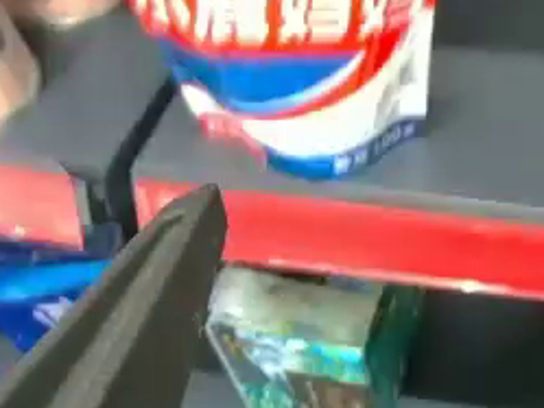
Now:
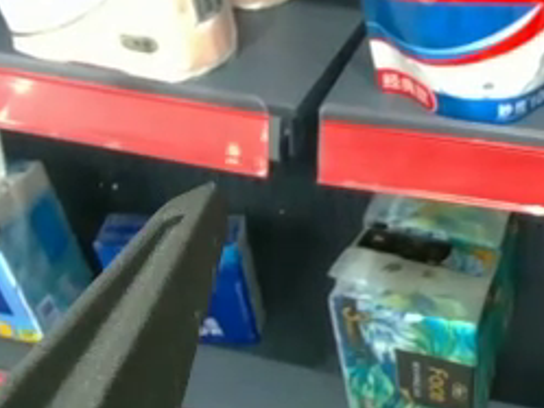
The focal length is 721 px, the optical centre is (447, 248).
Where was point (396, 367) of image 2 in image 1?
[290, 385]
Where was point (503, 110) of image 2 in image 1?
[340, 164]
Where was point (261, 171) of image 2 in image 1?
[75, 239]
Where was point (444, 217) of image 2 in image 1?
hidden
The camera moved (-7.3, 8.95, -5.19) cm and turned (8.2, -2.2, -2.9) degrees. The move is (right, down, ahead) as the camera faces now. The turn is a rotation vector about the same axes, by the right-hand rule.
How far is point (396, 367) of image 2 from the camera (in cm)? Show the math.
Same point in image 1: (290, 385)
Lens distortion: small
With the camera's turn undone = (290, 385) rotated by (-8.2, 2.2, 2.9) degrees = (304, 486)
Shift in y = 486 − 367 = 119 px
Pixels from centre = 486 − 248 = 238 px
Depth = (focal length × move down − pixels from centre × move ahead) / shift = (721 × 8.95 − 238 × (-5.19)) / 119 = (6452.95 − (-1235.22)) / 119 = 7688.17 / 119 = 64.6 cm
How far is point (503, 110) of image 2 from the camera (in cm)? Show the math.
Same point in image 1: (340, 164)
Lens distortion: small
With the camera's turn undone = (340, 164) rotated by (-8.2, 2.2, 2.9) degrees = (371, 263)
Shift in y = 263 − 110 = 153 px
Pixels from centre = 263 − 248 = 15 px
Depth = (focal length × move down − pixels from centre × move ahead) / shift = (721 × 8.95 − 15 × (-5.19)) / 153 = (6452.95 − (-77.85)) / 153 = 6530.8 / 153 = 42.7 cm
